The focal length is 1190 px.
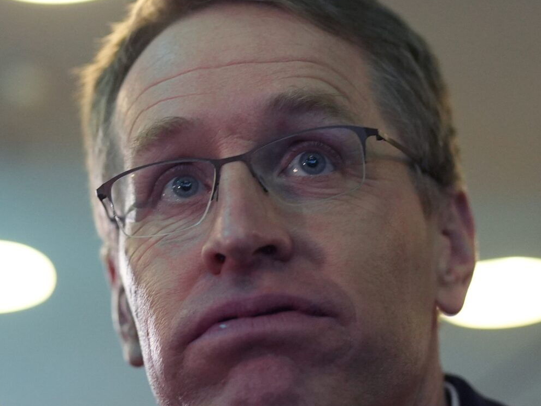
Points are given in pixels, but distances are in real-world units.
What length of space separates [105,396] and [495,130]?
4.66 m

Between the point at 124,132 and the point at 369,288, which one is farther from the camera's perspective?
the point at 124,132

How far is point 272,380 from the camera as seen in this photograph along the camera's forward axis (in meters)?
1.29

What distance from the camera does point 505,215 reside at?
5.72 metres

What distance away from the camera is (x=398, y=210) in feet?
4.77

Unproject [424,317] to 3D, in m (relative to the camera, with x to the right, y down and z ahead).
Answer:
(0.19, 0.14, 1.44)

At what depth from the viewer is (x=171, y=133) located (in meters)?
1.48

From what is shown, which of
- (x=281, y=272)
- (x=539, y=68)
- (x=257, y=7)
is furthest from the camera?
(x=539, y=68)

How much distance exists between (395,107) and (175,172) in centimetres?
31

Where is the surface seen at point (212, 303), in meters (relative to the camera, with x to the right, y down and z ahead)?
(-0.06, 0.11, 1.32)

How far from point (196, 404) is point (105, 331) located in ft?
19.8

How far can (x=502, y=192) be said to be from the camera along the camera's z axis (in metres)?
5.48

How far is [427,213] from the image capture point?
1.55 meters

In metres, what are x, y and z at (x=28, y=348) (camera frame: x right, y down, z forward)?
(-1.55, 0.93, 7.66)

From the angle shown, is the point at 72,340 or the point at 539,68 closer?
the point at 539,68

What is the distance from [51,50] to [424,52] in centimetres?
281

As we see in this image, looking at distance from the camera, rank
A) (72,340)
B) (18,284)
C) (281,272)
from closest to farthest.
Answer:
(281,272) < (18,284) < (72,340)

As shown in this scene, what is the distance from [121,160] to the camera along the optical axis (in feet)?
5.36

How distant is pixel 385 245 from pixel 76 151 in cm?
393

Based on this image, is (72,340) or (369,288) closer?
(369,288)

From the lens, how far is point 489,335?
7.48 meters

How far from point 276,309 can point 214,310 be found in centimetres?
7

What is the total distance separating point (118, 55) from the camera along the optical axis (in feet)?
5.66
